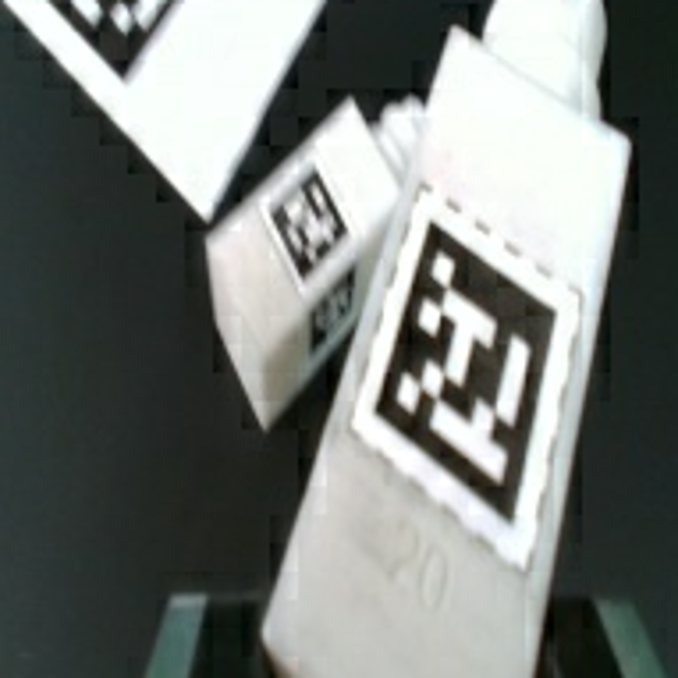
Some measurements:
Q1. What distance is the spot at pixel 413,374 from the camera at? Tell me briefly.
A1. Maybe 7.6 cm.

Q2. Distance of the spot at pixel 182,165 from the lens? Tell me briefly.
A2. 23.7 cm from the camera.

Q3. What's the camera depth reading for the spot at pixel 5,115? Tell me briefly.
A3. It's 23.6 cm away.

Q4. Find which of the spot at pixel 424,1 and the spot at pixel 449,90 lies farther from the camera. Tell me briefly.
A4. Looks like the spot at pixel 424,1.

